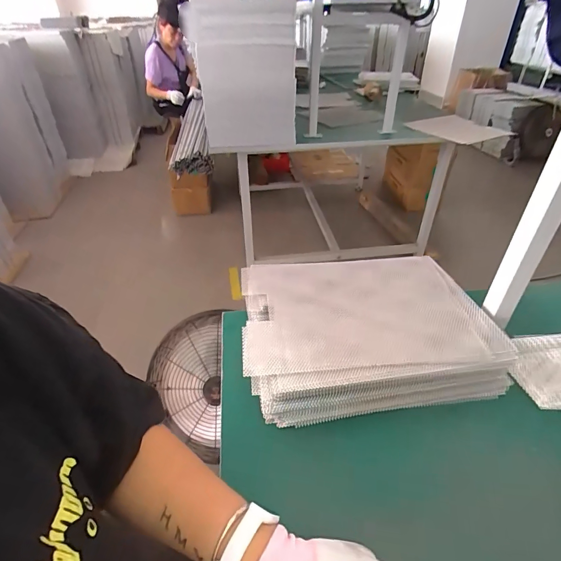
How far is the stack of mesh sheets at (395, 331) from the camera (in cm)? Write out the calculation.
Edge pixels: (242, 362), (515, 349)
True size ≈ 44.8 cm
Apparent size = sqrt((515 - 242)^2 + (362 - 349)^2) = 273 px
Focal length ≈ 360 px
Depth = focal length * true size / apparent size = 360 * 44.8 / 273 = 59.1 cm
